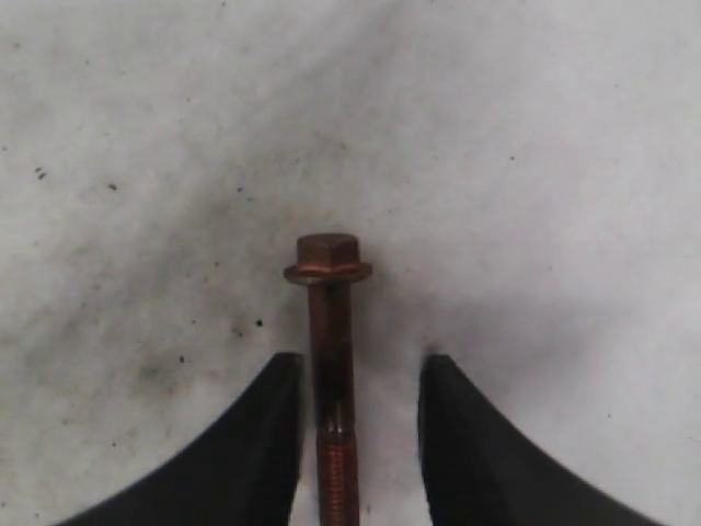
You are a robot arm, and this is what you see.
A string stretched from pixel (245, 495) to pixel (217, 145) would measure 8.0 centimetres.
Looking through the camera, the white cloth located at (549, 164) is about 14.2 centimetres away.
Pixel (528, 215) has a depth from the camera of 14.2 centimetres.
